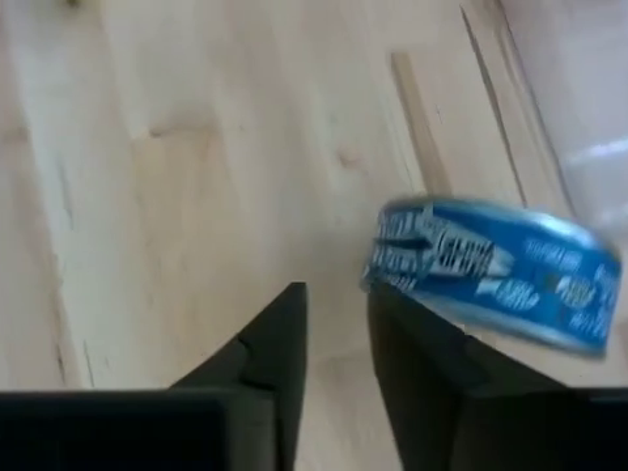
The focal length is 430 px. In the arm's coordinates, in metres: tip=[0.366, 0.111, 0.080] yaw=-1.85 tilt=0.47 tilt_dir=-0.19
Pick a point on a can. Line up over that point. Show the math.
Can: at (506, 268)
Where the gripper would land: (337, 295)
Offset right in the picture ≈ 0.045 m
Offset up in the picture ≈ 0.010 m
Picture right, in the arm's axes = (cos(yaw), sin(yaw)) = (cos(-1.85), sin(-1.85)) = (-0.276, -0.961)
Picture up, in the arm's axes = (-sin(yaw), cos(yaw)) = (0.961, -0.276)
Move = offset right · picture right + offset up · picture up = 0.045 · (-0.276, -0.961) + 0.010 · (0.961, -0.276) = (-0.003, -0.046) m
New position = tip + move = (0.366, 0.111) + (-0.003, -0.046) = (0.363, 0.065) m
Distance to move = √((-0.003)² + (-0.046)²) = 0.046 m
Already lined up (within 0.02 m)? 0.046 ≥ 0.02, so no
